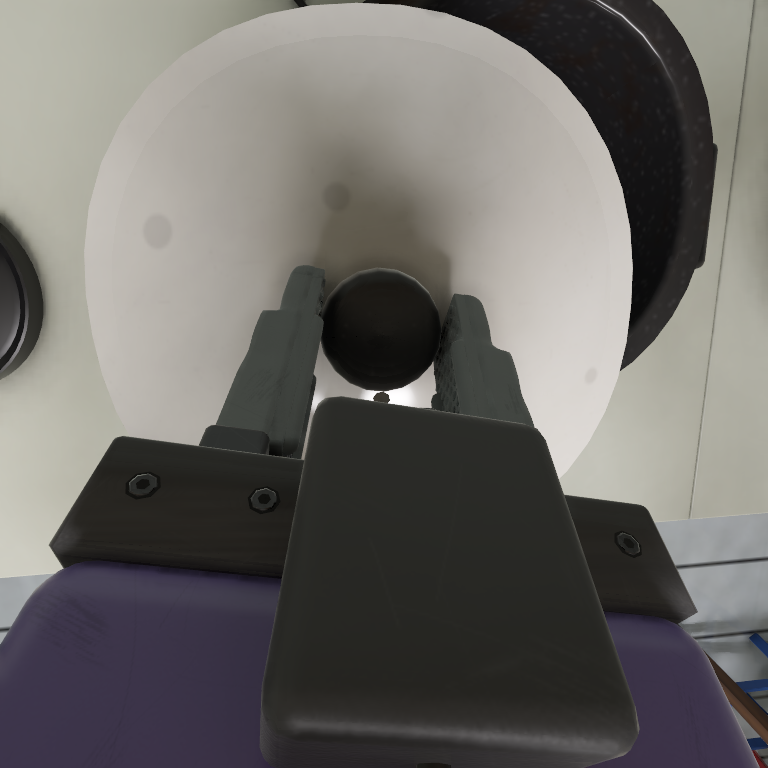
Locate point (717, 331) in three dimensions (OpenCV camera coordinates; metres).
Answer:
(0.362, -0.057, 0.479)

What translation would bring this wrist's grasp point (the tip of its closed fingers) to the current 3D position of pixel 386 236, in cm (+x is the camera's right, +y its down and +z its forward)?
(0.1, -3.1, 1.0)

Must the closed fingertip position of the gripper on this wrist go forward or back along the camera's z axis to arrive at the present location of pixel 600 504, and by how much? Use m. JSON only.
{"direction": "back", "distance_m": 0.076}

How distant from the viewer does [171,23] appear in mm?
376

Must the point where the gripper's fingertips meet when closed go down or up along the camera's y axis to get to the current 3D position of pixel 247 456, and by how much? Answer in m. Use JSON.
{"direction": "down", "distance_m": 0.037}

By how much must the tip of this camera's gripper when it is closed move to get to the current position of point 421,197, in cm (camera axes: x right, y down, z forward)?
(1.4, -4.6, 0.9)

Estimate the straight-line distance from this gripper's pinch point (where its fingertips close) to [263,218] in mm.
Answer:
59

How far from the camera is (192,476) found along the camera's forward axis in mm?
68

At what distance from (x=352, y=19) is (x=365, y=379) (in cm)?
13.8

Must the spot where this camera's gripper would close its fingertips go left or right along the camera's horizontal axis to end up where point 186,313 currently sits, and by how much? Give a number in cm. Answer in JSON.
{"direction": "left", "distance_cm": 7.8}

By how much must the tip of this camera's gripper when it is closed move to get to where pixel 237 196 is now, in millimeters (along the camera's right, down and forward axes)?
(-54, -46, 9)

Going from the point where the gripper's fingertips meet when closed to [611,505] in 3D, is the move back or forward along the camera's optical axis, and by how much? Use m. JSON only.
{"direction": "back", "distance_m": 0.076}

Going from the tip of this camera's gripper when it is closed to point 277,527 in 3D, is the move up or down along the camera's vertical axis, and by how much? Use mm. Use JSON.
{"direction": "down", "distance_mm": 46}

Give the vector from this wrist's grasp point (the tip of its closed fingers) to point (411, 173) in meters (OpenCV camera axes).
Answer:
(0.011, -0.054, 0.009)

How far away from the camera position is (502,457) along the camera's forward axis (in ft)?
0.177

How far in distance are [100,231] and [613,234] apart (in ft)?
0.708

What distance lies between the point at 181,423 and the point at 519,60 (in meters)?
0.204

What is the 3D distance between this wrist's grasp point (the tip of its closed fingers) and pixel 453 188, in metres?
0.058

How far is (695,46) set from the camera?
0.414 m

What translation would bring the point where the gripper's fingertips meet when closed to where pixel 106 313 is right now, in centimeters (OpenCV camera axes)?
(-11.6, -0.5, 2.8)
